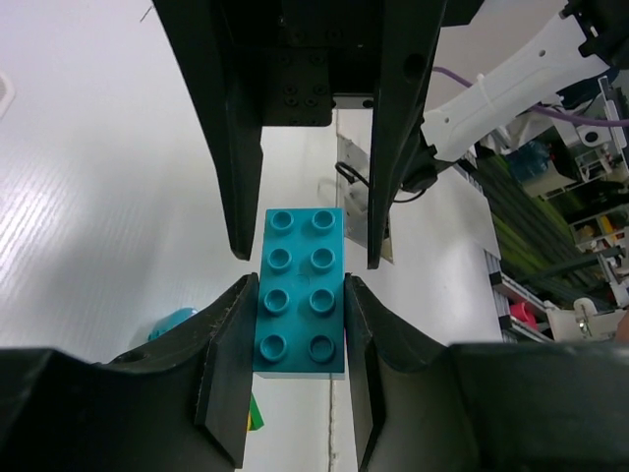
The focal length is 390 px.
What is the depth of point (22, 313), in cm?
27.3
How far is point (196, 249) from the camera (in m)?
0.392
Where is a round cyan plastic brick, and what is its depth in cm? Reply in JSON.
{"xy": [321, 346], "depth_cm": 13.2}
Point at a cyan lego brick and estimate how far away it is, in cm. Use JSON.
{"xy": [302, 270], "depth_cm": 14.6}
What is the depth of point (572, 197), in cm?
513.5
